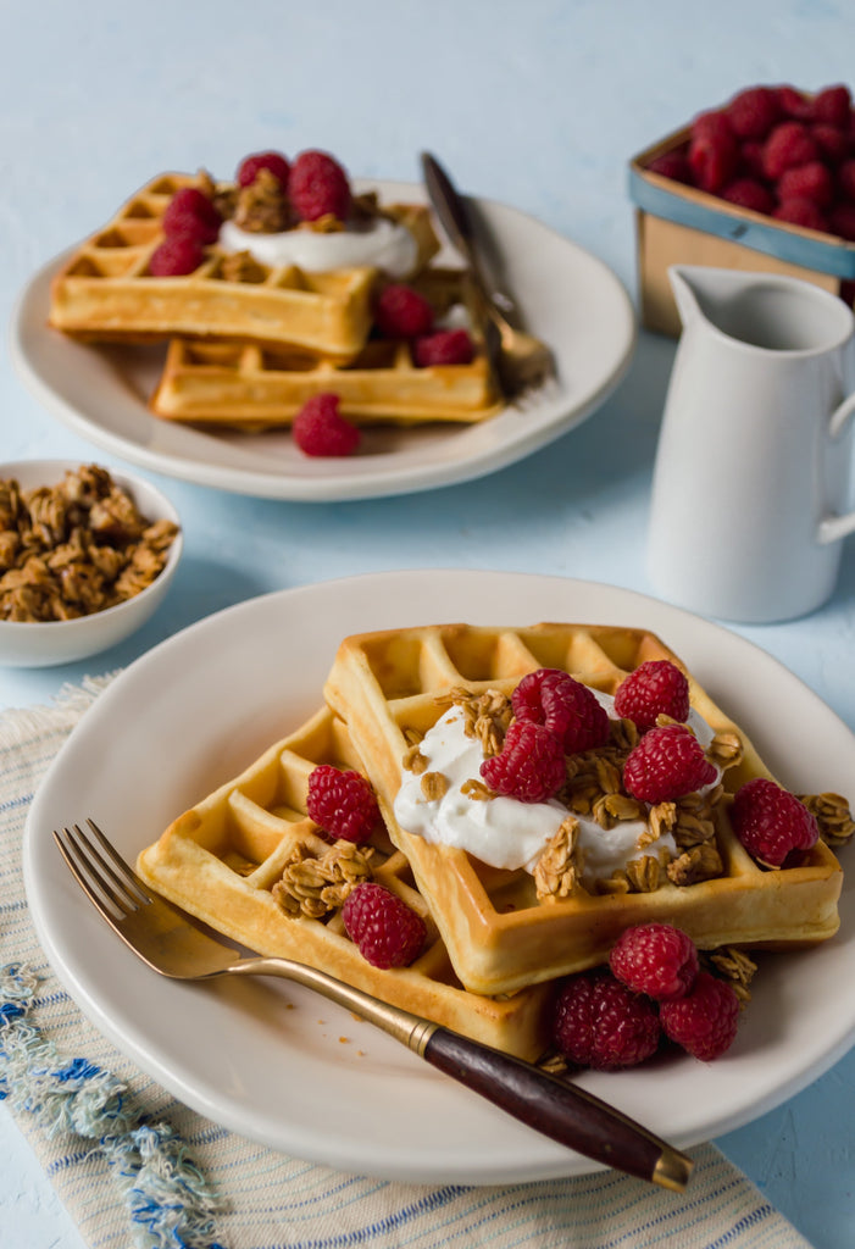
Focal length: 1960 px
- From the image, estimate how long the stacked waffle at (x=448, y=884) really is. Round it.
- 18 centimetres
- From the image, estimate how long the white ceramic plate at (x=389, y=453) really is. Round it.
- 22 centimetres
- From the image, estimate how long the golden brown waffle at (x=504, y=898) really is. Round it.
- 14 centimetres
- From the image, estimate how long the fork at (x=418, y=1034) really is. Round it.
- 17 centimetres
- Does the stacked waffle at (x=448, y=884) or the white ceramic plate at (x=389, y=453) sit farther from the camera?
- the white ceramic plate
